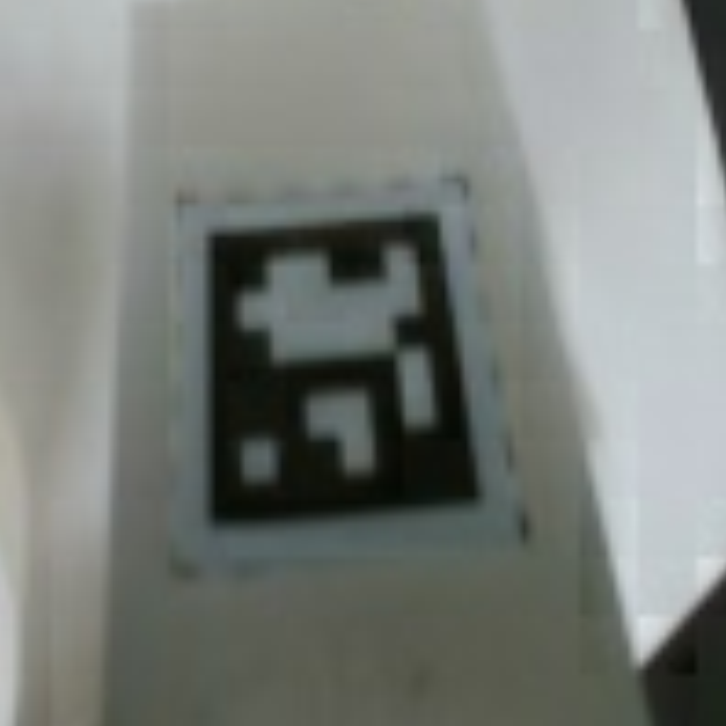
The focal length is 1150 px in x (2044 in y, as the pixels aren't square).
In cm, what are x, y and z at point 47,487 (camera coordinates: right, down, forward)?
(-4.2, 0.9, 15.3)

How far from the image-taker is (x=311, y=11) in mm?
99

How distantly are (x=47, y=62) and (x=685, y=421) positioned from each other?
0.274 feet

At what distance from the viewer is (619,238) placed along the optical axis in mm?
140

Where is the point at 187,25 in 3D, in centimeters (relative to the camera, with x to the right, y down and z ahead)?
(-1.5, -1.6, 9.7)

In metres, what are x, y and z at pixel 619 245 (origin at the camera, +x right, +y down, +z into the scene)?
(0.031, -0.008, 0.140)

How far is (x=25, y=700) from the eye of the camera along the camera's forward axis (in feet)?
0.513

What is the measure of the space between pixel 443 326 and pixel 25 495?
0.085 metres

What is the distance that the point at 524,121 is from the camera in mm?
133

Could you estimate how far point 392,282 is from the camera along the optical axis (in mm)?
86

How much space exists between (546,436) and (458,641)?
0.039 ft

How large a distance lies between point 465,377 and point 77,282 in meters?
0.079

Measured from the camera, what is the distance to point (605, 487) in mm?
148

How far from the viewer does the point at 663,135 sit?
0.138 metres

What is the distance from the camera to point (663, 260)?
0.142 metres

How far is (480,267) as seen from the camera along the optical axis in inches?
3.40
